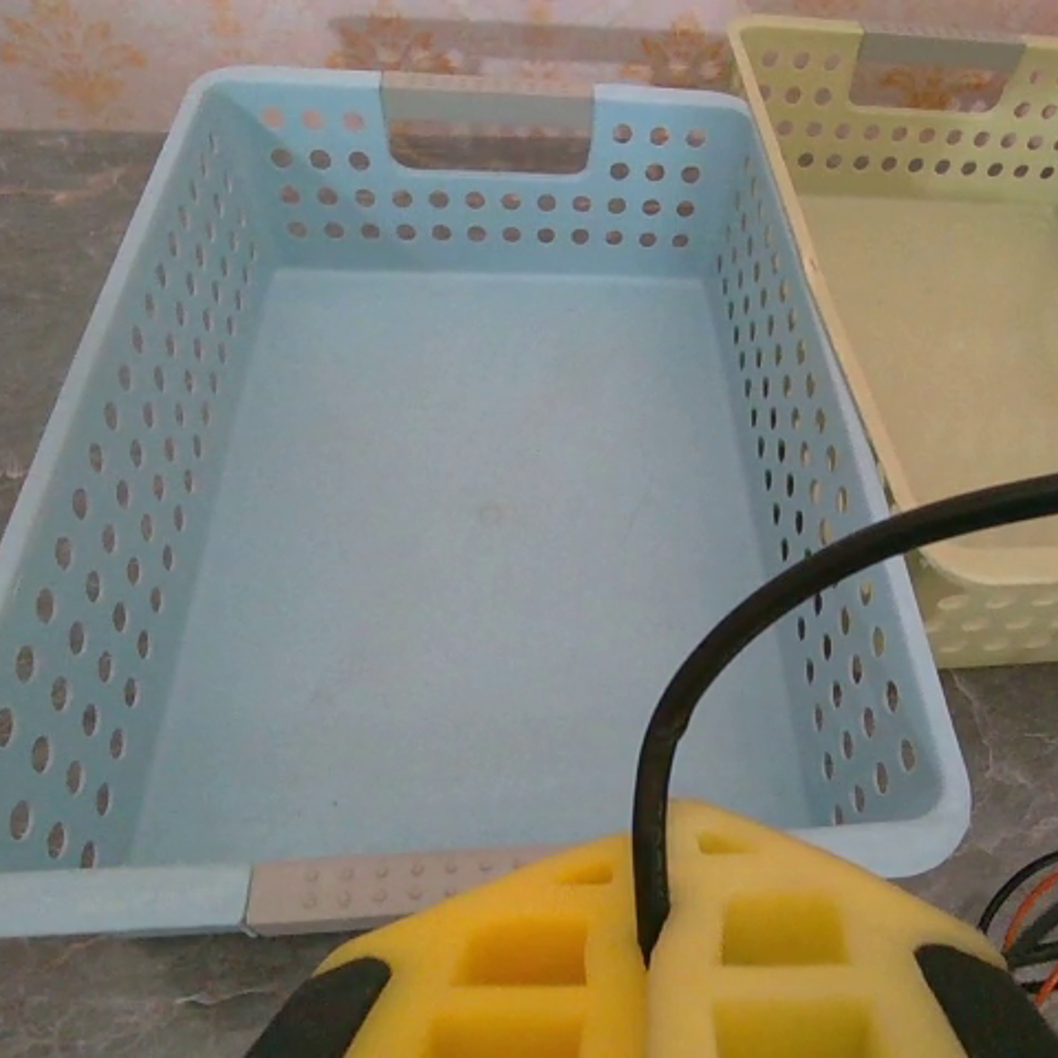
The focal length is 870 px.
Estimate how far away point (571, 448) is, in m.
0.330
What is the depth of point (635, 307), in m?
0.380
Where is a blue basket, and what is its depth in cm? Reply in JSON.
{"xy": [422, 452], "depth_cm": 32.1}
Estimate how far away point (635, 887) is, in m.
0.072
